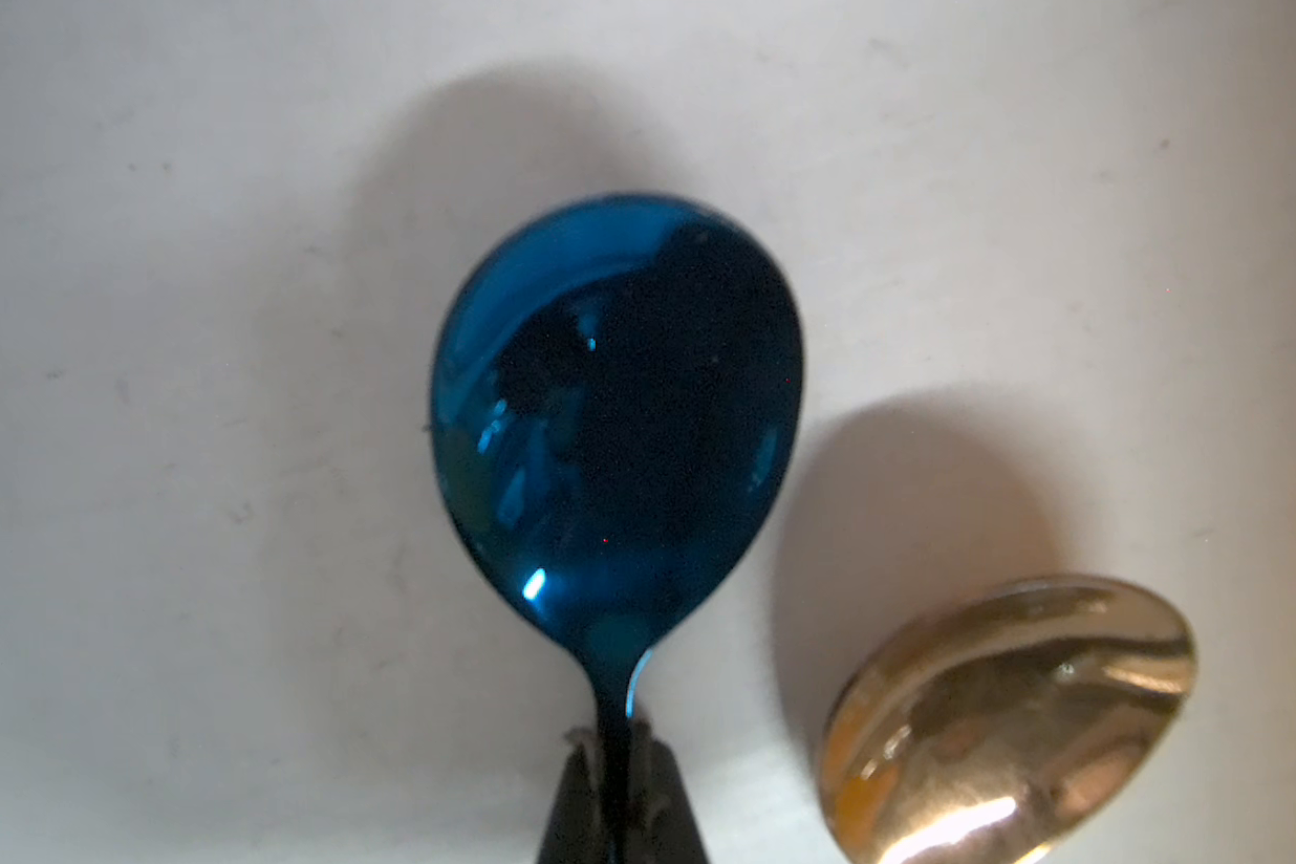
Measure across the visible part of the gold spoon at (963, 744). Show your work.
Real size ≈ 2.9 cm
Edge pixels: (868, 658), (1065, 837)
Apparent size = √((1065 − 868)² + (837 − 658)²) = 266 px
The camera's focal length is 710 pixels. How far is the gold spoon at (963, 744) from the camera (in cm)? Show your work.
Distance = focal length × real size / apparent size = 710 × 2.9 / 266 = 7.7 cm
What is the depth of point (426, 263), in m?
0.081
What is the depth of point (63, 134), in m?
0.078
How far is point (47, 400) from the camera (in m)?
0.084
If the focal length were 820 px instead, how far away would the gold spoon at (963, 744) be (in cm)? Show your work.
Distance = focal length × real size / apparent size = 820 × 2.9 / 266 = 8.9 cm
